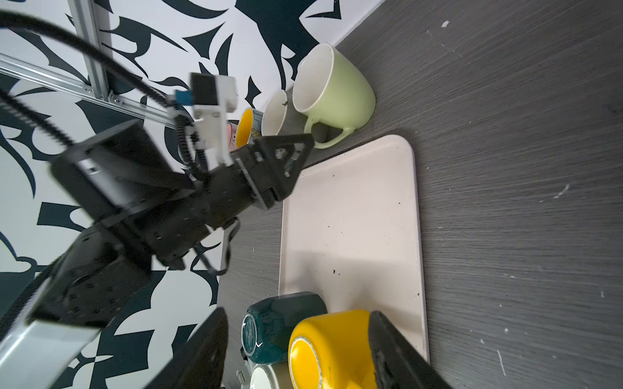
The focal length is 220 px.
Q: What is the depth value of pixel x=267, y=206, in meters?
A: Roughly 0.230 meters
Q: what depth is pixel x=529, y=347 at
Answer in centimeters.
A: Roughly 16.8 centimeters
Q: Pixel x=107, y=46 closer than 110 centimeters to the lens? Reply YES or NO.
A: YES
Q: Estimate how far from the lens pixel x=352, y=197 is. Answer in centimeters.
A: Roughly 32.9 centimeters
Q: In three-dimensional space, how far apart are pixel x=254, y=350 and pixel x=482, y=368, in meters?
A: Roughly 0.235 meters
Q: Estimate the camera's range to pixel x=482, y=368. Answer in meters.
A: Roughly 0.187 meters
